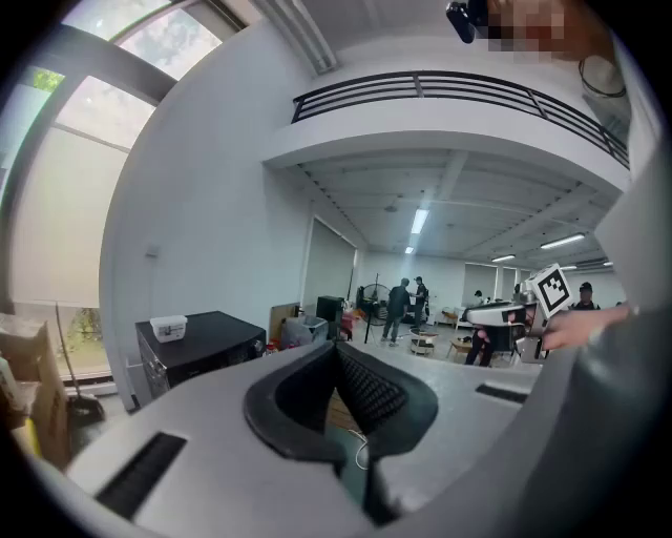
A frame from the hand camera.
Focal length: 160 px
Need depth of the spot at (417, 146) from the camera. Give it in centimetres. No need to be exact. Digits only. 108
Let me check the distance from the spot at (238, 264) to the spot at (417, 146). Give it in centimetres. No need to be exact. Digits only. 202
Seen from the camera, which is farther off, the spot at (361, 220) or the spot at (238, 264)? spot at (361, 220)
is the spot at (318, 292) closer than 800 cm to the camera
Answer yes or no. yes
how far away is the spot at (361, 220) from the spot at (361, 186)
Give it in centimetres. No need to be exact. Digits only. 156
